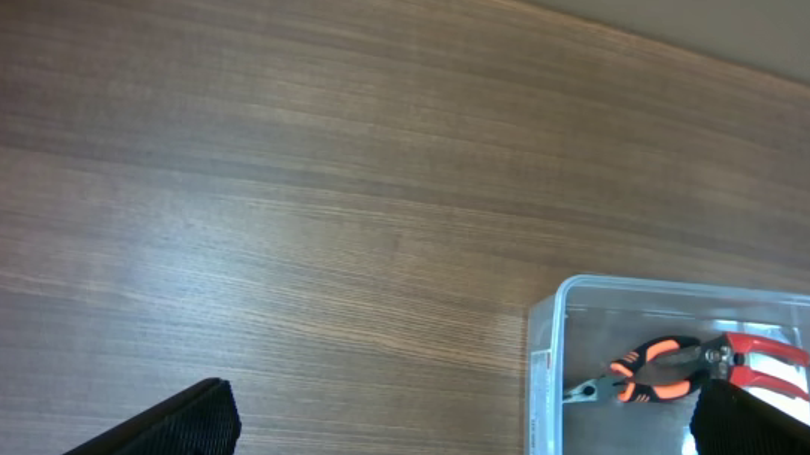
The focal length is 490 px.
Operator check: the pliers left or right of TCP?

right

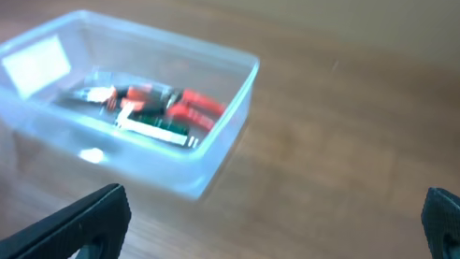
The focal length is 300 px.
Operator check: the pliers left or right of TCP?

left

